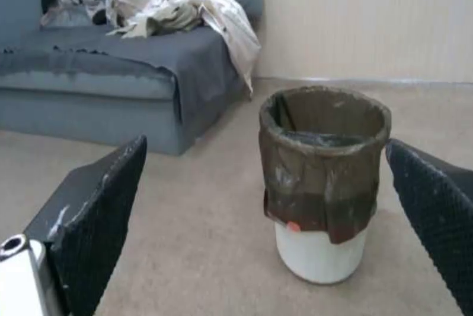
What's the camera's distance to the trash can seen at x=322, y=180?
49.7 centimeters
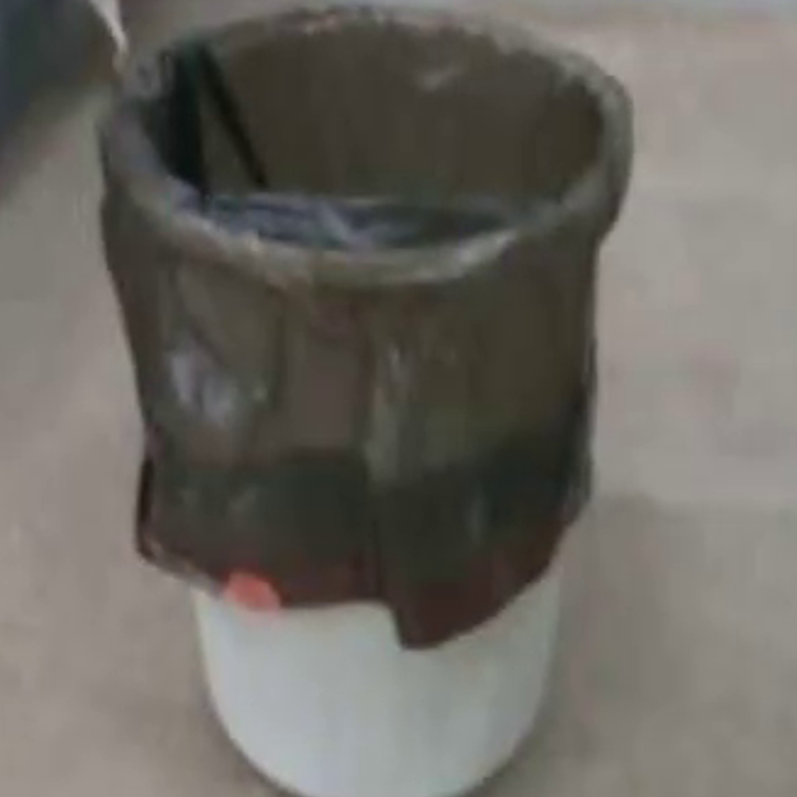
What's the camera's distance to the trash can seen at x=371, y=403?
49.1 centimeters
